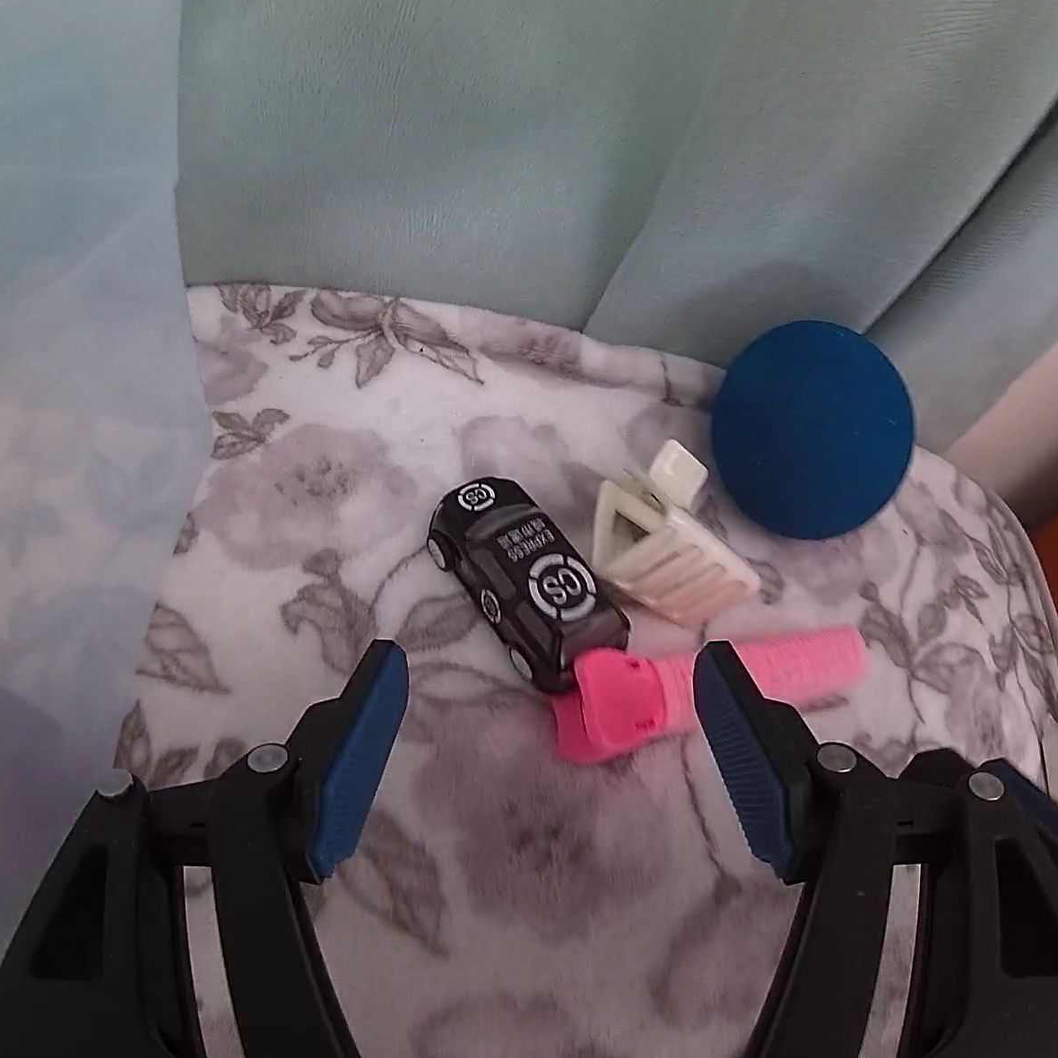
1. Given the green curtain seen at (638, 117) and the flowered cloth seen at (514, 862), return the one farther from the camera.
green curtain
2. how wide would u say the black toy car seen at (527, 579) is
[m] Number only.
0.033
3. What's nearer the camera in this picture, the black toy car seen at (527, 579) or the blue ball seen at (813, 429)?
black toy car
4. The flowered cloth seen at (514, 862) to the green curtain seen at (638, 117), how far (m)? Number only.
0.224
